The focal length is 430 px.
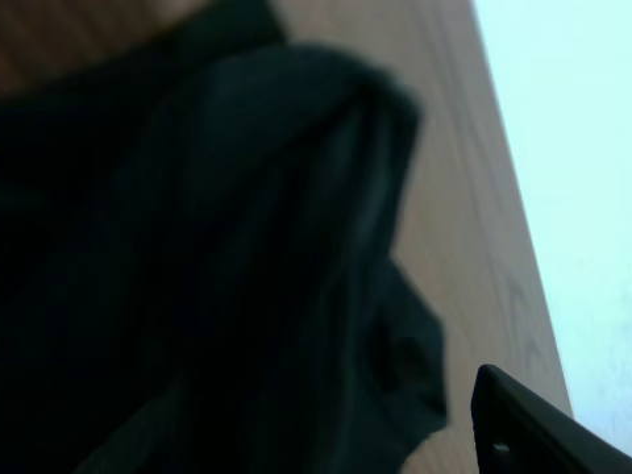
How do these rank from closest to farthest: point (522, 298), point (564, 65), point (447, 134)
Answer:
point (447, 134)
point (564, 65)
point (522, 298)

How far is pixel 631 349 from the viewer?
508 mm

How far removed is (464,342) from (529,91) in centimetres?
23.5

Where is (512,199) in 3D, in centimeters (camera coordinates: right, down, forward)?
(19.4, -3.7, 41.7)

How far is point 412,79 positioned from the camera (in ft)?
0.82

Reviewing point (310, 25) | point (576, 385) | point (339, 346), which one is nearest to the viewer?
point (339, 346)

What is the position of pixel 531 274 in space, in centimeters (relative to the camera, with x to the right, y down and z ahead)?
(23.6, 4.1, 46.3)

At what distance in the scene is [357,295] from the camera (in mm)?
134

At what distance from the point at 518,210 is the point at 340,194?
365 mm

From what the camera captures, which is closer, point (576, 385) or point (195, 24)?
point (195, 24)

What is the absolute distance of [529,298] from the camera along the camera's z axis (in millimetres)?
454

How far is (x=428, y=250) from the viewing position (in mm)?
257

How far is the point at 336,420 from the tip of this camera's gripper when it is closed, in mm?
39

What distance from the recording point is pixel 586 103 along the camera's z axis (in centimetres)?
36.1

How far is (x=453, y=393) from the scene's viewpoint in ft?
0.92

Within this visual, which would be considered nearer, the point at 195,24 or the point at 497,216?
the point at 195,24

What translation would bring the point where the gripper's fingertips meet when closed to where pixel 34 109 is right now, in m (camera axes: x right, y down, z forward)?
(-0.061, -0.061, -0.003)

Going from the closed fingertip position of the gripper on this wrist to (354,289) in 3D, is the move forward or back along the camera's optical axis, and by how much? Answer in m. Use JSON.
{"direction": "forward", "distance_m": 0.037}

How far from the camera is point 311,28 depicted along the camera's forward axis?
17.6 centimetres

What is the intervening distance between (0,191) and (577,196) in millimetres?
462

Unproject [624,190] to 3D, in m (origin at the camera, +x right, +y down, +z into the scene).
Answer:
(0.288, -0.044, 0.391)

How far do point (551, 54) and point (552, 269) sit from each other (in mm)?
245

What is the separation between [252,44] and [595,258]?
451mm

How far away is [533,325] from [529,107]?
23.5 centimetres

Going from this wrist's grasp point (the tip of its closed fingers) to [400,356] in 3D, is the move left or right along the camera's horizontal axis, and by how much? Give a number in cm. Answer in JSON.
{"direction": "right", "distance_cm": 3.1}

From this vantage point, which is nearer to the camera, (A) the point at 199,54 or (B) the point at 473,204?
(A) the point at 199,54

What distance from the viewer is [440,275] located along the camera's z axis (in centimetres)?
27.0
